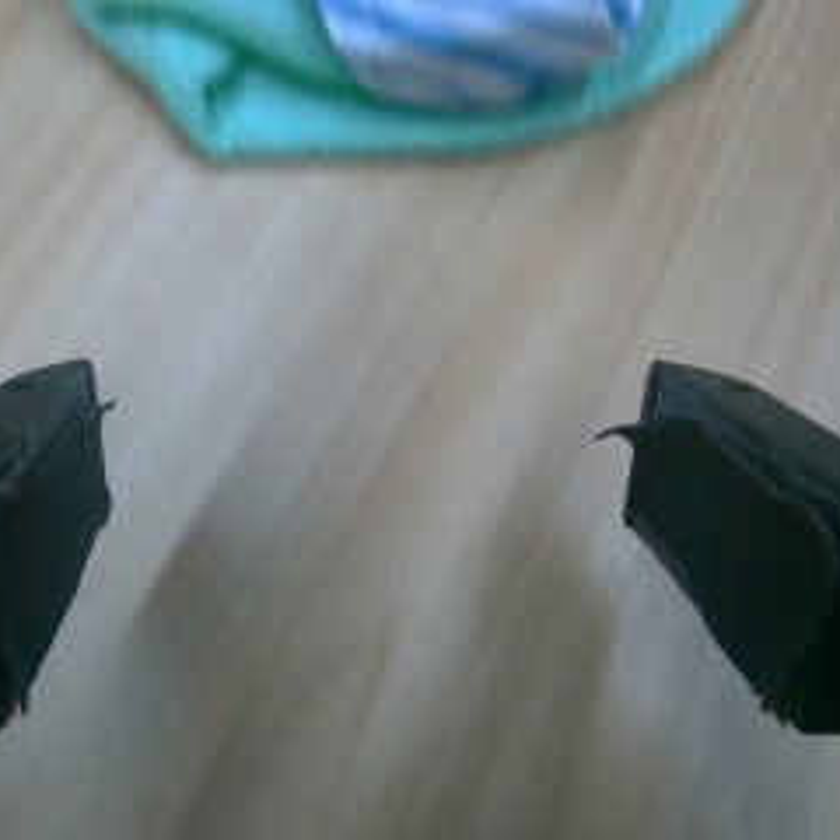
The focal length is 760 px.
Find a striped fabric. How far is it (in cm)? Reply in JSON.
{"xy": [442, 54], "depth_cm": 13.6}
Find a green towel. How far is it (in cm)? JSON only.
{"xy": [236, 61], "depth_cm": 15.0}
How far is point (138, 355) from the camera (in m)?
0.13
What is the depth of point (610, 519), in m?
0.12
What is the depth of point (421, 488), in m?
0.12
